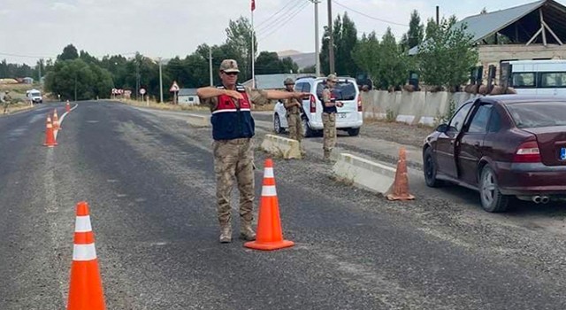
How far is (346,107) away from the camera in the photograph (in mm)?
22500

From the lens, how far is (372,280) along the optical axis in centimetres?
645

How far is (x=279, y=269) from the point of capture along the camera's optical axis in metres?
6.92

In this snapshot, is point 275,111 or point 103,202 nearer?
point 103,202

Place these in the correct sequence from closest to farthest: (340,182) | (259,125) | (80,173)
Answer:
(340,182) → (80,173) → (259,125)

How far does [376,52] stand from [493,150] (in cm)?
4994

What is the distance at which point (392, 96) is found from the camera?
30.0 m

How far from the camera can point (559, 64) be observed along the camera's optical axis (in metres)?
27.1

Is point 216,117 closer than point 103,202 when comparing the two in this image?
Yes

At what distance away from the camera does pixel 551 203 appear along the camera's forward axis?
10227 millimetres

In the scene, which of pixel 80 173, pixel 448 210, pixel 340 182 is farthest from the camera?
pixel 80 173

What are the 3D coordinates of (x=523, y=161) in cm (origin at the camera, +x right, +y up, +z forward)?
(278, -8, 905)

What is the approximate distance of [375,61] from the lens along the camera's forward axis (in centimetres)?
5725

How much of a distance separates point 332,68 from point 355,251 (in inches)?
1516

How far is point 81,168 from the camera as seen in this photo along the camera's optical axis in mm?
15703

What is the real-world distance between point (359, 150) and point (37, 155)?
25.4 feet

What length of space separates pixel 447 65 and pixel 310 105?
7.54 metres

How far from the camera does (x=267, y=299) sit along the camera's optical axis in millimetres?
5965

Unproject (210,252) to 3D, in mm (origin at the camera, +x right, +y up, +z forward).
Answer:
(-718, -961, 7707)

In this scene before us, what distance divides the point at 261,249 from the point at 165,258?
940 millimetres

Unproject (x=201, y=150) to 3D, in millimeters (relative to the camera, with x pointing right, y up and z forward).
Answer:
(-2018, 120, 19328)

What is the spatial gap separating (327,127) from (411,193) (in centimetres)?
505

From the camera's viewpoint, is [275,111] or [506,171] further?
[275,111]
